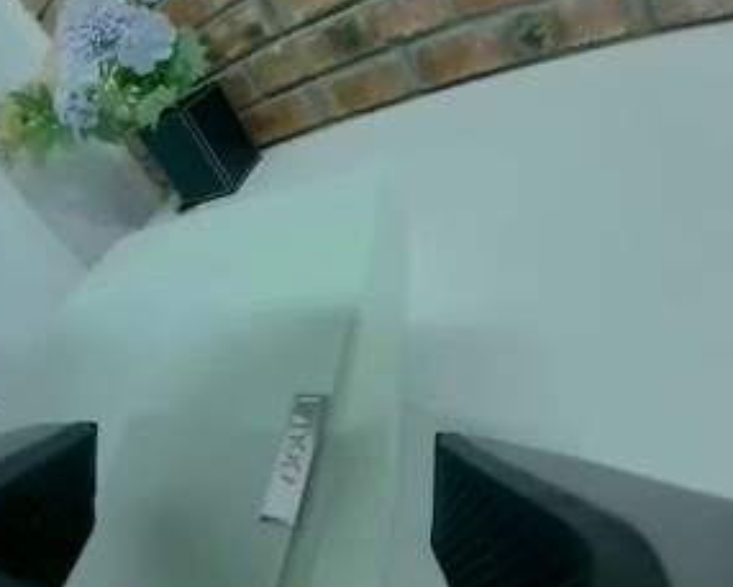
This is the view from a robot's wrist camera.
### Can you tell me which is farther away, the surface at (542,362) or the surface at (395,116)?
the surface at (395,116)

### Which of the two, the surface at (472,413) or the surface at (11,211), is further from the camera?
the surface at (11,211)

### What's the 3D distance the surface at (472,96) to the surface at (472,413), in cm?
30.7cm

